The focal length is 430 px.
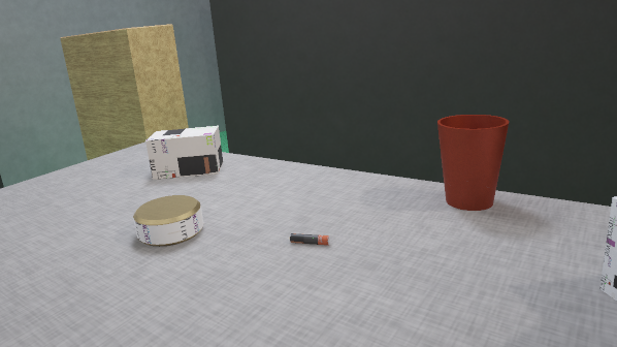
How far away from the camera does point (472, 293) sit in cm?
40.4

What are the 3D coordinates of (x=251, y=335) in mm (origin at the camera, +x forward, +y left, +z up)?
(361, 49, -133)

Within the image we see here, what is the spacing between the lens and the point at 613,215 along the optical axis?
0.378 meters

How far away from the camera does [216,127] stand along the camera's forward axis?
77.3 cm

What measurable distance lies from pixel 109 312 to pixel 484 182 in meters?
0.435

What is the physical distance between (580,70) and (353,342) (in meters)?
0.658

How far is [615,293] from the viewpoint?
38.9cm

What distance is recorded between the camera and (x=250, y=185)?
0.688 metres

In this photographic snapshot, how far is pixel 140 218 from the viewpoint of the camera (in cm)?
50.6

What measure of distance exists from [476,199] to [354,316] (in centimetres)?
25.2

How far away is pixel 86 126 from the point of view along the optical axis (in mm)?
2024

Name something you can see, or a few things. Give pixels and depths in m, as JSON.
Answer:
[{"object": "can", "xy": [168, 220], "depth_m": 0.499}, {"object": "cup", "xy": [472, 158], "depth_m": 0.530}, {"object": "box", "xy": [185, 152], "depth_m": 0.732}, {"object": "battery", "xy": [310, 239], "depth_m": 0.494}]

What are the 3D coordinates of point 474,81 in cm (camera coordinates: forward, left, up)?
(86.1, -30.7, 17.6)

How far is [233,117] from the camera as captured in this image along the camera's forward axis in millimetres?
1229
